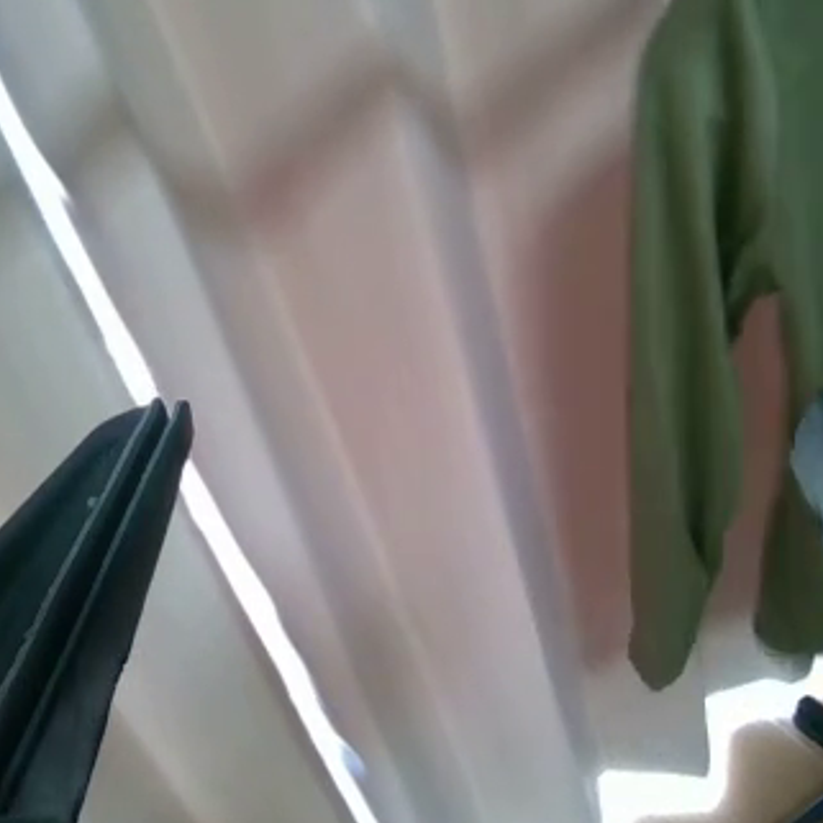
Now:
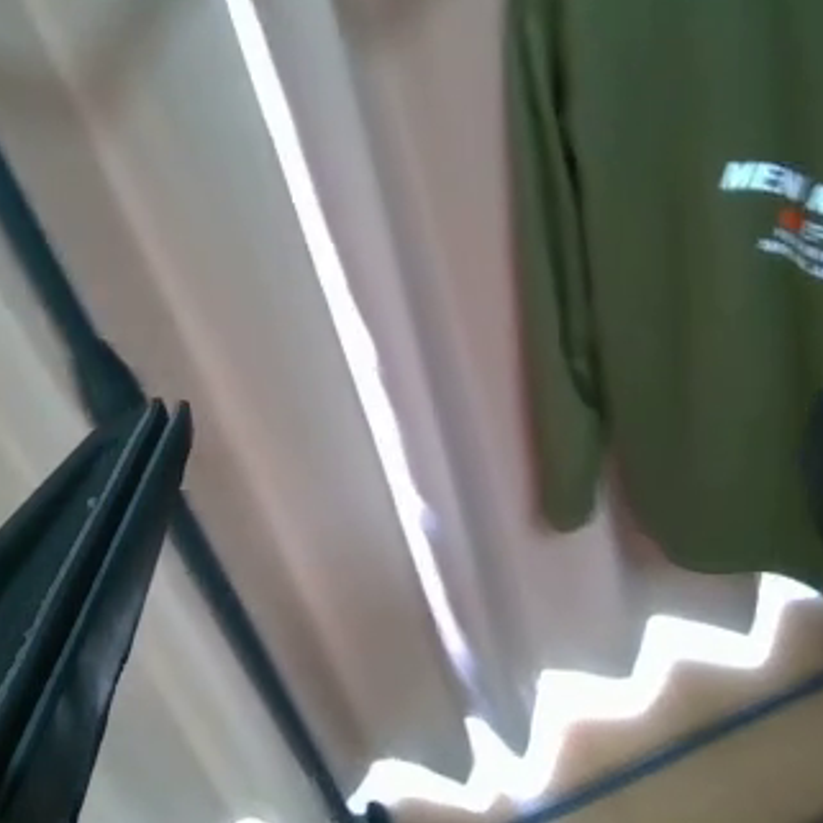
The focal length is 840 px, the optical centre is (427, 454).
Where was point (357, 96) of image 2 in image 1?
[221, 322]
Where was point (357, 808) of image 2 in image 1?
out of view
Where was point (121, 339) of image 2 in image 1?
out of view
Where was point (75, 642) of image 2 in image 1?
on the gripper
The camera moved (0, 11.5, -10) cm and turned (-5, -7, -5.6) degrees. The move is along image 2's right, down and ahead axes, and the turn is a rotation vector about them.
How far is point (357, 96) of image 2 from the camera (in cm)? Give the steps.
Same point in image 1: (221, 322)
Lens distortion: small
With the camera's turn undone = (221, 322) rotated by (5, 7, 5.6) degrees = (342, 235)
Shift in y = 235 - 96 = 139 px
Pixels from centre = 235 - 454 = -219 px
Depth = (focal length * move down - pixels from centre * move ahead) / shift = (840 * 11.5 - (-219) * (-10)) / 139 = (9660 - 2190) / 139 = 7470 / 139 = 53.7 cm
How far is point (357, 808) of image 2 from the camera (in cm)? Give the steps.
Same point in image 1: out of view, so can't triangulate
Depth: about 108.7 cm
